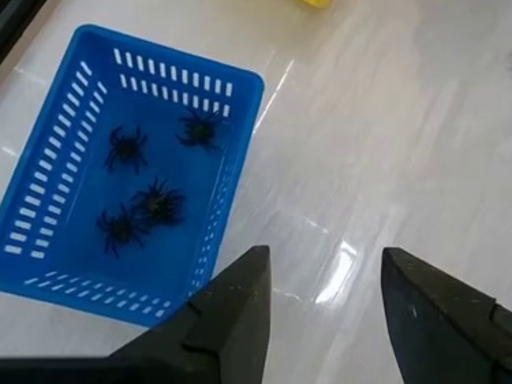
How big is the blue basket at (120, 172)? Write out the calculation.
Real span ~ 15.3 cm
Edge pixels: (82, 310), (160, 46)
Span in the image = sqrt((160 - 82)**2 + (310 - 46)**2) = 275 px
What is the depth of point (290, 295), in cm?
29.6
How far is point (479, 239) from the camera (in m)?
0.324
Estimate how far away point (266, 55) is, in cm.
33.0
